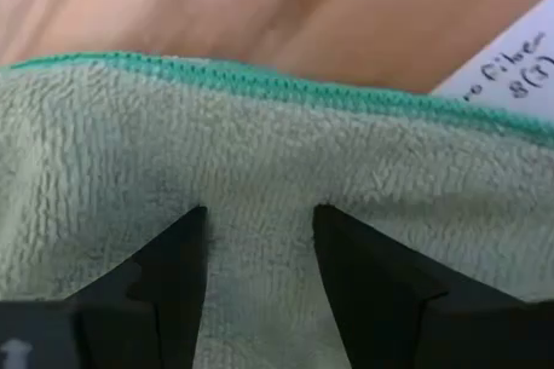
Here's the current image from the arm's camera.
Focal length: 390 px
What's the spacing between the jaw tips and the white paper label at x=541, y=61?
77 millimetres

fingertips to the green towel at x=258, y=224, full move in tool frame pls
left by 0 millimetres, down by 1 millimetre, forward by 1 millimetre

